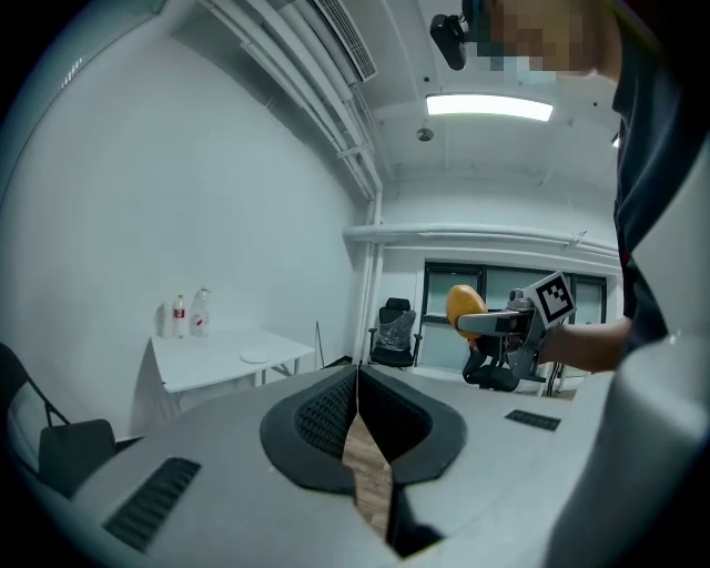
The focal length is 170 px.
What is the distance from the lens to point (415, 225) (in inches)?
79.64

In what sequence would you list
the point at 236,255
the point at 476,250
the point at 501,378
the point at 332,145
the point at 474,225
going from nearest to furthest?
the point at 236,255, the point at 501,378, the point at 474,225, the point at 332,145, the point at 476,250

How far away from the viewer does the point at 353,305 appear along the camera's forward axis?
9.156ft

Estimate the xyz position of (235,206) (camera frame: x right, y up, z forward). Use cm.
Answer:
(-88.8, 55.9, 100.1)

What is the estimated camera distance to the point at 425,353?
253.2cm

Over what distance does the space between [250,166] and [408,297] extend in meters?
2.458

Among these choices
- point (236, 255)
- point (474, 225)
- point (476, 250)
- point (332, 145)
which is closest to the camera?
point (236, 255)

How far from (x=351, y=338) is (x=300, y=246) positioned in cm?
177.5

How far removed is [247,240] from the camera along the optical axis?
1140 millimetres

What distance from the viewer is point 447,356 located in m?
2.412

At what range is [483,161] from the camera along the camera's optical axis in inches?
76.16

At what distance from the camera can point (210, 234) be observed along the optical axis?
2.835 feet

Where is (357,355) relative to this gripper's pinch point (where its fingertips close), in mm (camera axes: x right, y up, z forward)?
(0, -1064, 2335)

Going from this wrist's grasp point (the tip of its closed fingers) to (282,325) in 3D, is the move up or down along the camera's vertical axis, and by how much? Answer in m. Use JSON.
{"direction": "down", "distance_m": 0.364}

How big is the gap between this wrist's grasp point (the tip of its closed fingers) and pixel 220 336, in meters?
1.191

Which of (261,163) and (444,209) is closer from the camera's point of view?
(261,163)

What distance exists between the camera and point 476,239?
179.0 cm

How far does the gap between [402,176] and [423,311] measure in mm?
2281

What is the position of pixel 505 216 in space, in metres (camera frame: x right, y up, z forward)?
(2.226, 0.999, 1.926)

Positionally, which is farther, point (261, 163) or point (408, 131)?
point (408, 131)

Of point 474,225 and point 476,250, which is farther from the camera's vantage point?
point 476,250

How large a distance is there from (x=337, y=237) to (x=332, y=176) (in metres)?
0.863

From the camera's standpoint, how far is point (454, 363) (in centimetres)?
236.6

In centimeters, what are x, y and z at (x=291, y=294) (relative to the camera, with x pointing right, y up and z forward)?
(-66.9, -11.6, 162.1)

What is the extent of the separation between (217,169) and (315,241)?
1222 millimetres

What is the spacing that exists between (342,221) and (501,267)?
2653 mm

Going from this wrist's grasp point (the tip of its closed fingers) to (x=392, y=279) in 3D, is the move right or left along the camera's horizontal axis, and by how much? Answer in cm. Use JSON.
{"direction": "right", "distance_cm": 53.8}
